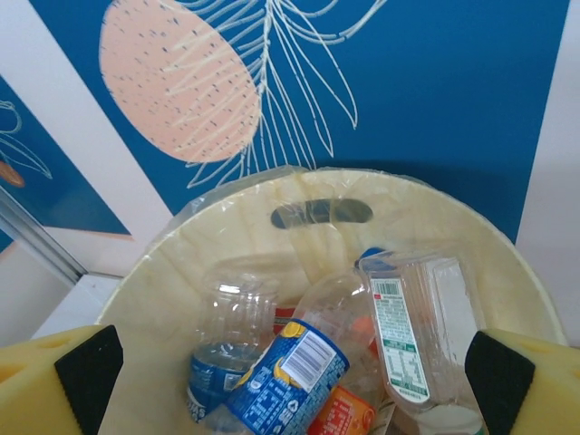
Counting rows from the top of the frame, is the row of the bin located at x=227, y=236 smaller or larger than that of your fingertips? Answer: smaller
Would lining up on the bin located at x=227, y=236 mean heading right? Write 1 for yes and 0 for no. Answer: 0
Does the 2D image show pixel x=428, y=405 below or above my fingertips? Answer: below
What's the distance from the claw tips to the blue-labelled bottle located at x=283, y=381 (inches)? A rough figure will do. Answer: approximately 6 in
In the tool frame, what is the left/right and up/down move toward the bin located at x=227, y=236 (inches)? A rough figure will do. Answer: left: 2 in, then down: 3 in
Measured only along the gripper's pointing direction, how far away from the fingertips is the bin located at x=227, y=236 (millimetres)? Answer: approximately 195 mm
